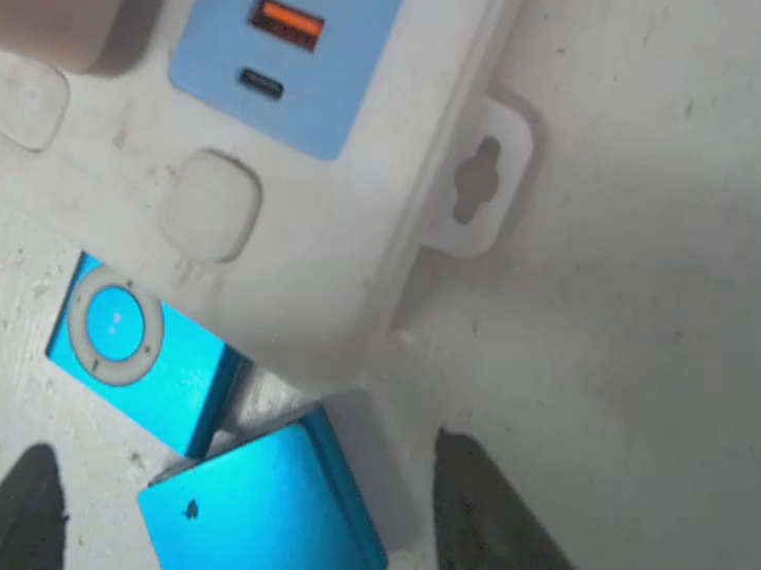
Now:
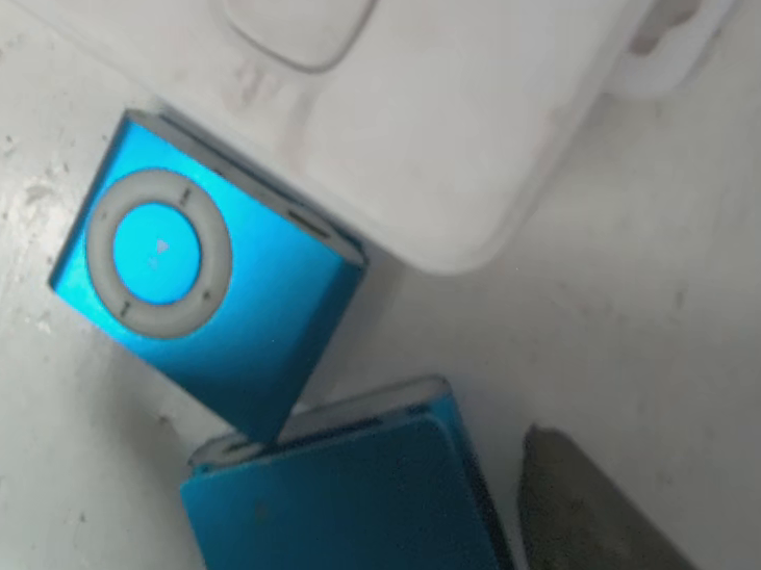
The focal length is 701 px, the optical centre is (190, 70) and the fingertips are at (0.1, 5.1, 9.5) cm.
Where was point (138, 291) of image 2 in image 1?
[104, 352]
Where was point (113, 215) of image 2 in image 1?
[86, 298]
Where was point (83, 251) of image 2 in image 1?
[67, 326]
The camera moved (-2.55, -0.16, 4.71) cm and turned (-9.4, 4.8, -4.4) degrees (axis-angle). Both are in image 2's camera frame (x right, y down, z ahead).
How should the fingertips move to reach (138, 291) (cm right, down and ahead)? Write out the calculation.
In image 1: (104, 352)
Lens distortion: small
Without the rotation = (104, 352) rotated by (9.4, -4.8, 4.4) degrees = (33, 219)
Shift in x = 33 - 138 = -105 px
Pixels from centre = 33 - 190 = -157 px
Depth = (focal length * move right - pixels from centre * move ahead) / shift = (701 * (-2.55) - (-157) * 4.71) / (-105) = (-1787.55 - (-739.47)) / (-105) = -1048.08 / (-105) = 10.0 cm
Right of the camera ~ -0.7 cm
Down from the camera ~ 2.9 cm
Offset = (right, down, depth) - fingertips = (-0.7, 2.9, 10.0) - (0.1, 5.1, 9.5) = (-0.8, -2.2, 0.5) cm
If I closed now, would that point be between the fingertips? maybe
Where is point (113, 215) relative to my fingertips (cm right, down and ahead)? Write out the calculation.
In image 1: (86, 298)
Lens distortion: small
Without the rotation = (86, 298) rotated by (9.4, -4.8, 4.4) degrees = (18, 168)
Shift in x = 18 - 113 = -95 px
Pixels from centre = 18 - 190 = -172 px
Depth = (focal length * move right - pixels from centre * move ahead) / shift = (701 * (-2.55) - (-172) * 4.71) / (-95) = (-1787.55 - (-810.12)) / (-95) = -977.43 / (-95) = 10.3 cm
Right of the camera = (x - centre x) * depth / focal length = (113 - 190) * 10.3 / 701 = -1.1 cm
Down from the camera = (y - centre y) * depth / focal length = (215 - 70) * 10.3 / 701 = 2.1 cm
Offset = (right, down, depth) - fingertips = (-1.1, 2.1, 10.3) - (0.1, 5.1, 9.5) = (-1.2, -3.0, 0.8) cm
If I closed now, would that point be between the fingertips? no
